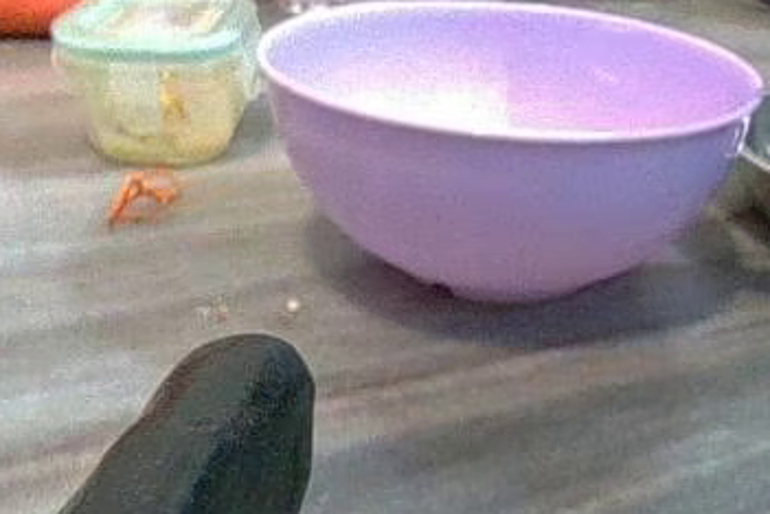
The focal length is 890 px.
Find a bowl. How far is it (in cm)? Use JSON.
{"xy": [514, 150], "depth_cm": 19.8}
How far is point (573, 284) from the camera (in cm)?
24.8
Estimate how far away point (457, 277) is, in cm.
24.0
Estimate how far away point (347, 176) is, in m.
0.22
